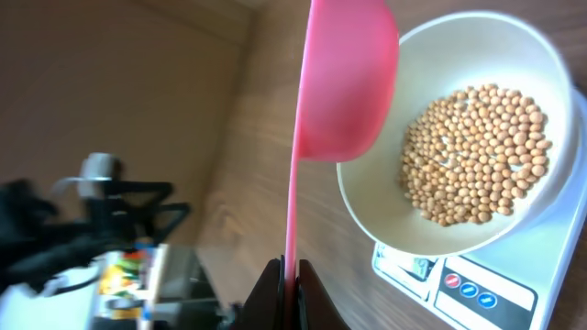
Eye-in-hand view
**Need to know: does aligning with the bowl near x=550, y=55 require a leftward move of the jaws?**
Nope

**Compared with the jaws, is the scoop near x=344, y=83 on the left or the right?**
Right

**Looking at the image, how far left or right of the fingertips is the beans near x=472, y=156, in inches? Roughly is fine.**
Right: 5 inches

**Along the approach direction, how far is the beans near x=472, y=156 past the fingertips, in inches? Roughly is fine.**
5 inches

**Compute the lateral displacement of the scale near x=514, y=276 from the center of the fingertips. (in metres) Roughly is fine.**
Right: 0.16 metres

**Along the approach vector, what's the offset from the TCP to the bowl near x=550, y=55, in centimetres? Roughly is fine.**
9 centimetres

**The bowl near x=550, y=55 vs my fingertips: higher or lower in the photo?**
Higher

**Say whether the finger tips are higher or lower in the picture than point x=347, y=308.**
Higher

